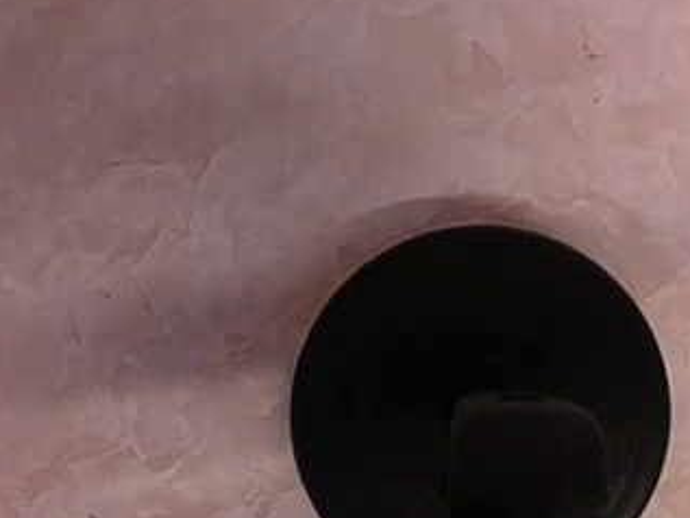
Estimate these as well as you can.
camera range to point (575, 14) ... 9.5 inches
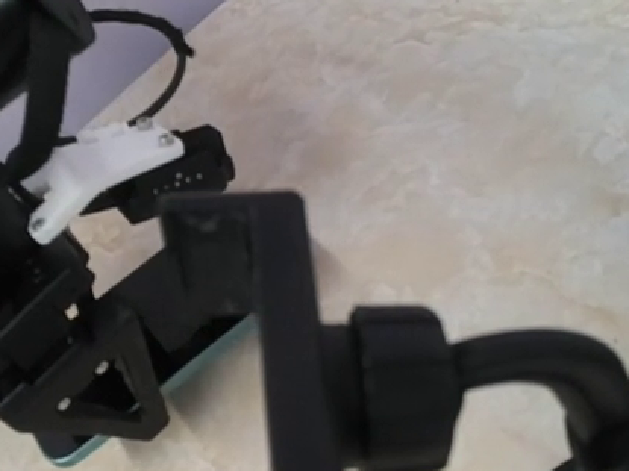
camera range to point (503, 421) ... 12.0 inches
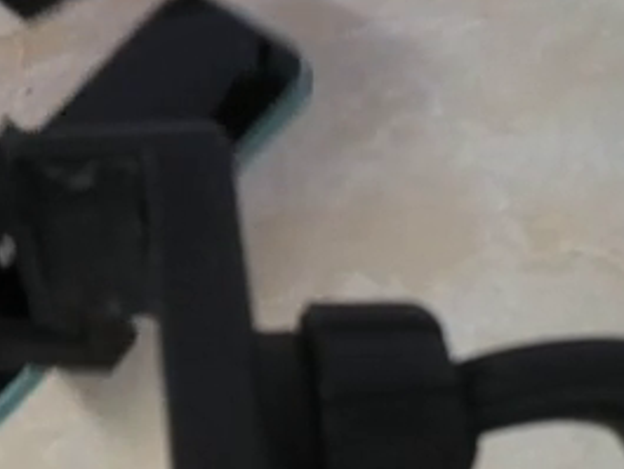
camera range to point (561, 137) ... 14.7 inches
